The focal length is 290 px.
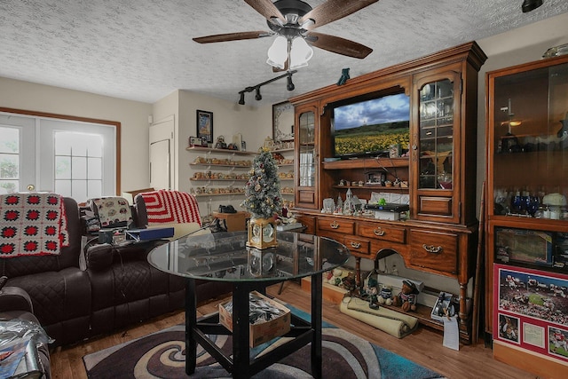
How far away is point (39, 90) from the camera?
3.73 meters

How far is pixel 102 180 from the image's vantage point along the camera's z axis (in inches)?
170

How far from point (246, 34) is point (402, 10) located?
1.15 metres

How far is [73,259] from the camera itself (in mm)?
2393

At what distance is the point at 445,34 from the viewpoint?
2365mm

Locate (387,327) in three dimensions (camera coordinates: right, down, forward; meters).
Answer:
(0.82, 1.10, 2.32)

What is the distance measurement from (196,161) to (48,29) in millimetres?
2087

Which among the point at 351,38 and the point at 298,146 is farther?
the point at 298,146

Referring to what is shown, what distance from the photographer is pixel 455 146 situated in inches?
87.7

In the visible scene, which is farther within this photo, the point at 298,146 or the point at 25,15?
the point at 298,146

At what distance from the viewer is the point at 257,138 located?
482 centimetres

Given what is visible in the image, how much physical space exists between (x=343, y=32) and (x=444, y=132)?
1145mm

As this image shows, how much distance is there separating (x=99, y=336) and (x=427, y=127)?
3.06 metres

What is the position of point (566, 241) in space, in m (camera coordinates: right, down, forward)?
(1.79, 0.33, 1.85)

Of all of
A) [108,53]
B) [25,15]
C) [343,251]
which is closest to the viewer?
[343,251]

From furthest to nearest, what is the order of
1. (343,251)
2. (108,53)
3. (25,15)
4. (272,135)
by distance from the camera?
1. (272,135)
2. (108,53)
3. (25,15)
4. (343,251)

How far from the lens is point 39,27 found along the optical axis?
2357mm

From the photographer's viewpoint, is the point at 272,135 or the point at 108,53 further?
the point at 272,135

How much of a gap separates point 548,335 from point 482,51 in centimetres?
203

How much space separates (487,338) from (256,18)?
9.53 ft

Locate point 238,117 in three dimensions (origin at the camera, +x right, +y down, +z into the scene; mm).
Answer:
(-729, -1147, 4652)

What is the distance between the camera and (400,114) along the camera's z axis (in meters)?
2.72

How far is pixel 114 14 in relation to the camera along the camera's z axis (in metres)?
2.16
